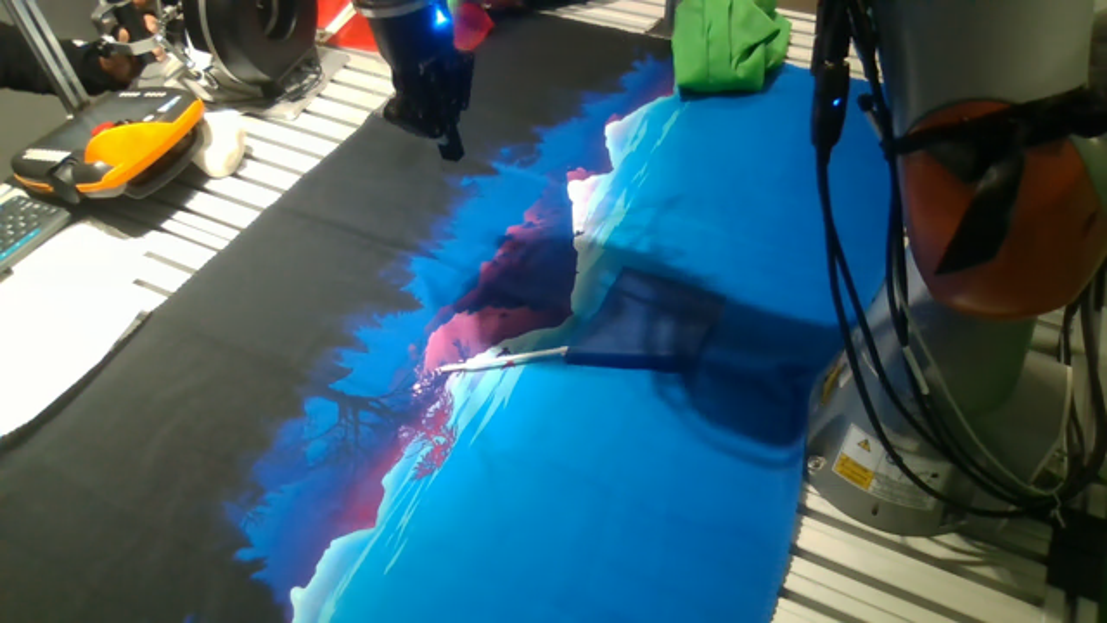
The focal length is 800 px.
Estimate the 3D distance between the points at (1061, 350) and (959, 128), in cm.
16.1
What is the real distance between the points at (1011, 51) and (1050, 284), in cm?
14.0
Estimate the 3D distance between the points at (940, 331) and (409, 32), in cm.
49.5
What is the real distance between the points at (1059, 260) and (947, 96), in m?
0.12
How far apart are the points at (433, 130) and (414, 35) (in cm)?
10.1
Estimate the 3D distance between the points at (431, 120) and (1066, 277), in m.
0.57
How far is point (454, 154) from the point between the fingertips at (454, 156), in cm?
1.6
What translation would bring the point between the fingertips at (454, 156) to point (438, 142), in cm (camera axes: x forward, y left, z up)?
-2.6, 1.3, 0.9
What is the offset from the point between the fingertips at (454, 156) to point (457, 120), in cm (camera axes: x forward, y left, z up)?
-3.1, -0.7, 3.1
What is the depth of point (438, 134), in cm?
78.8
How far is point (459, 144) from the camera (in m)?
0.83
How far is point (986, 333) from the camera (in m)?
0.51
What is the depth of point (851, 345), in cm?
71.8
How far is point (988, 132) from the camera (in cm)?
46.3
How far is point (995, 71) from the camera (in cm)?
45.2
